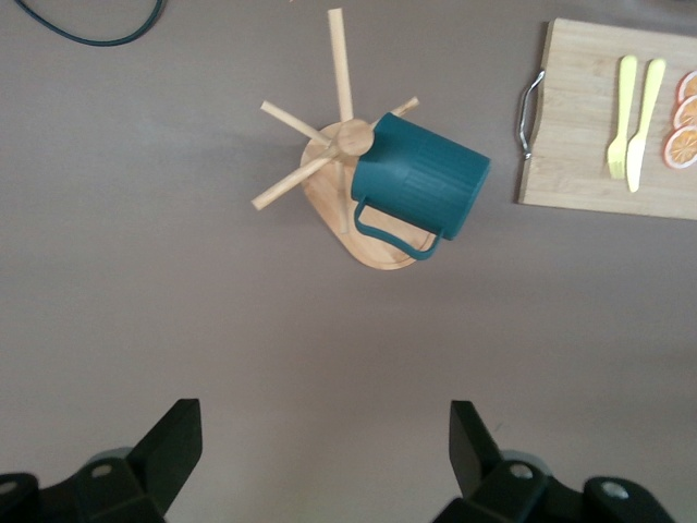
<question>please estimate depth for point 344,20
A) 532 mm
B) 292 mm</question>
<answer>A</answer>
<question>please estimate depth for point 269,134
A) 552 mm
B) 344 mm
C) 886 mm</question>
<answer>A</answer>
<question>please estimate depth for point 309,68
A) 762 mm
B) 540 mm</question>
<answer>B</answer>
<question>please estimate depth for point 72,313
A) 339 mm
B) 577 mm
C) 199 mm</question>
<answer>B</answer>
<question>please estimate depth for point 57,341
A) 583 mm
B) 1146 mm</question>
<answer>A</answer>
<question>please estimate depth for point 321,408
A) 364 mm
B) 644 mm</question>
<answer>B</answer>
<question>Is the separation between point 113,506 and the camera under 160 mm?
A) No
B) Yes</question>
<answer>B</answer>
